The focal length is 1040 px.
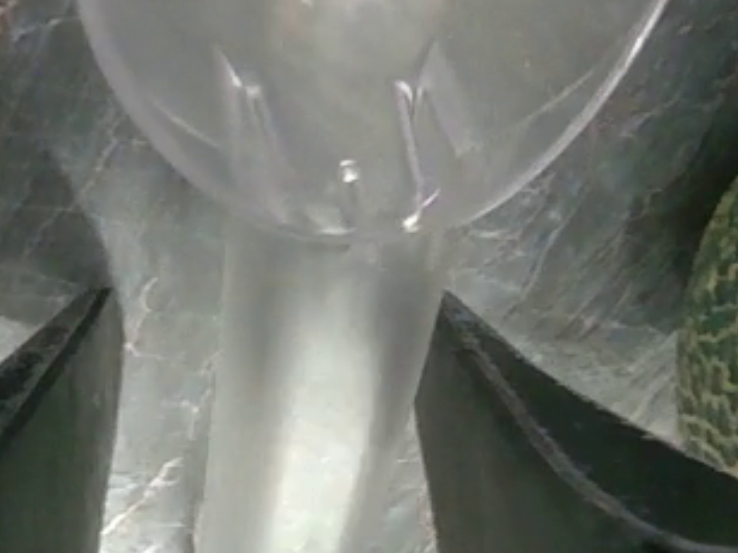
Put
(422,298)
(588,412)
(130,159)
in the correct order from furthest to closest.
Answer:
(422,298) → (130,159) → (588,412)

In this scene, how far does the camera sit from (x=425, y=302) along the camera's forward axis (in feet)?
0.545

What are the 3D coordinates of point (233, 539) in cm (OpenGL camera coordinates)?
(-2.4, -4.5, -18.0)

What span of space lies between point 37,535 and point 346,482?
87 mm

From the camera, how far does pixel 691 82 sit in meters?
0.183

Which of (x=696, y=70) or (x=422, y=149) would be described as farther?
(x=696, y=70)

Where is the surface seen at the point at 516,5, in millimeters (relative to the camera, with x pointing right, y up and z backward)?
(20, 37, -141)

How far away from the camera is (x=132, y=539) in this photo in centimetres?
18.4

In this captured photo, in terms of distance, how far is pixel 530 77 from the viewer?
0.147 metres

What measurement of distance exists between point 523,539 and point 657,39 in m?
0.108

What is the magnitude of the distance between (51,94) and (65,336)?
31 millimetres

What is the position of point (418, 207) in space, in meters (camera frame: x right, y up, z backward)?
(0.007, 0.010, -0.149)

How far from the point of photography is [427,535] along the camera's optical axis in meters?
0.228

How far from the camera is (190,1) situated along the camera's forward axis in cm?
12.2

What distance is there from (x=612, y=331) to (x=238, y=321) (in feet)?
0.290

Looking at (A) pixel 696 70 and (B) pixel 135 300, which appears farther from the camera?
(A) pixel 696 70

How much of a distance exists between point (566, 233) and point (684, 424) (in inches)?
1.52

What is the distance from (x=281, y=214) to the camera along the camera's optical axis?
0.467ft

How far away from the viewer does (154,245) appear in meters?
0.149

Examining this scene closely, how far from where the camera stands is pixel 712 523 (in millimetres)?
73

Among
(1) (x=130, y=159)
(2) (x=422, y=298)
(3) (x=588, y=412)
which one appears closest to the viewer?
(3) (x=588, y=412)

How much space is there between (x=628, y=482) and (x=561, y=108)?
0.080 meters

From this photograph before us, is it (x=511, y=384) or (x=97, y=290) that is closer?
(x=511, y=384)
